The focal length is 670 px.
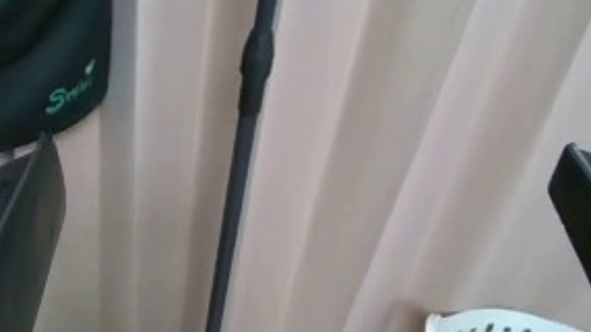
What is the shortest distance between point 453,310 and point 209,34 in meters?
0.637

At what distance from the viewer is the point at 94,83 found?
935mm

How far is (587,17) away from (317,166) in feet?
1.457

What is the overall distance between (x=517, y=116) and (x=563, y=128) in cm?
6.4

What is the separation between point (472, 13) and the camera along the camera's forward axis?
867 mm

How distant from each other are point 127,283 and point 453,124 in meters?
0.622

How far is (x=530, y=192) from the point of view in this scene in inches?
40.40

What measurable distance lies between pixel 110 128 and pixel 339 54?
36.9 centimetres

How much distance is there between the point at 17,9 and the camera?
76.1 centimetres

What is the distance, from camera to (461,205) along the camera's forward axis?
1.081 m

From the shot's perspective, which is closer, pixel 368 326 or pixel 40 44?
pixel 40 44

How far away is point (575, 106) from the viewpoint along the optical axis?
3.090 feet

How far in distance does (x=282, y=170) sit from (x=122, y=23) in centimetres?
32.5

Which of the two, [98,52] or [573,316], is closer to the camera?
[98,52]

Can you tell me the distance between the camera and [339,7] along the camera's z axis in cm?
91.7

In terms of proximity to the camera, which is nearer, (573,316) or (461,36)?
(461,36)

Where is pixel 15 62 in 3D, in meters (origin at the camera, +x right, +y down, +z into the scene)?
(-0.346, -0.128, 0.817)

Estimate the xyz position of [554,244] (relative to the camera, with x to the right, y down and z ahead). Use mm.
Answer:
(421, 129, 1100)

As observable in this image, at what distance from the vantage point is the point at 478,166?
3.405ft

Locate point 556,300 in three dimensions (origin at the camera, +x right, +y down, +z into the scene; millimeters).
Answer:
(459, 237, 1182)

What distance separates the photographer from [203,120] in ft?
3.496
